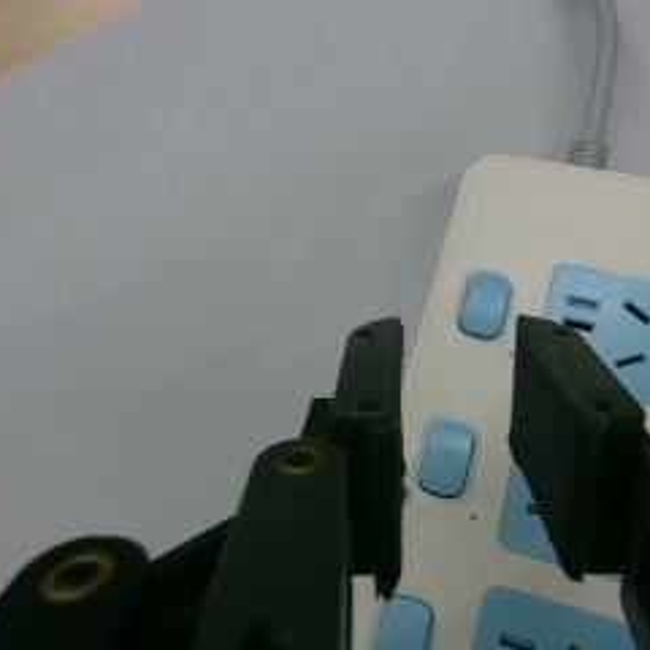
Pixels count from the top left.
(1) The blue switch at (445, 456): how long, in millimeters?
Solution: around 18 millimeters
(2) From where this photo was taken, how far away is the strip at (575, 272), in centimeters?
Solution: Depth: 16.1 centimeters.
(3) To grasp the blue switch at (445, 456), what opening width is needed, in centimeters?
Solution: roughly 1.2 centimeters
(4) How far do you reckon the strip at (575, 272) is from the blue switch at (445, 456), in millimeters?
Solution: My estimate is 61 millimeters.
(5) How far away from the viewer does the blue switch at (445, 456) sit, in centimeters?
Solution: The depth is 14.6 centimeters.
